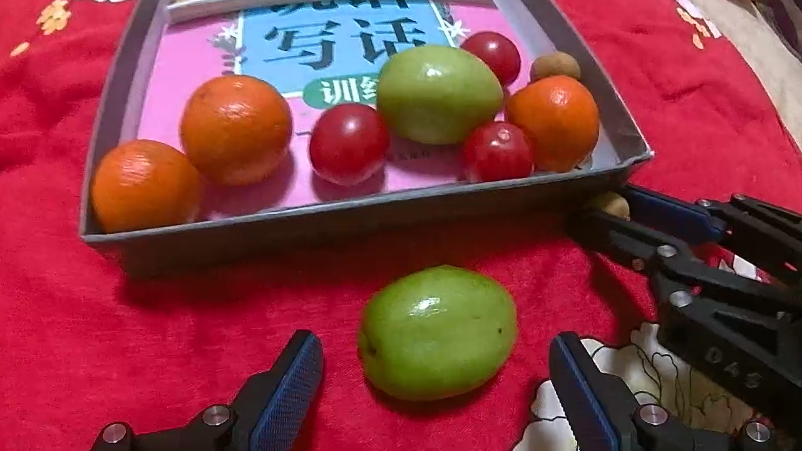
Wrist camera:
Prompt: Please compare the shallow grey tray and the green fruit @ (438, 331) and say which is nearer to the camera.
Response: green fruit

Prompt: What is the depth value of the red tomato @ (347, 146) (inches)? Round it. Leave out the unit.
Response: 5

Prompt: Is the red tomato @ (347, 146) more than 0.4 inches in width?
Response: Yes

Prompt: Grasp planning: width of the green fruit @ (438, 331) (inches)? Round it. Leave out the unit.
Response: 2

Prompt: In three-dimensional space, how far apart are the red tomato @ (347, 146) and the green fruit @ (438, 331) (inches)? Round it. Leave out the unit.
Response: 3

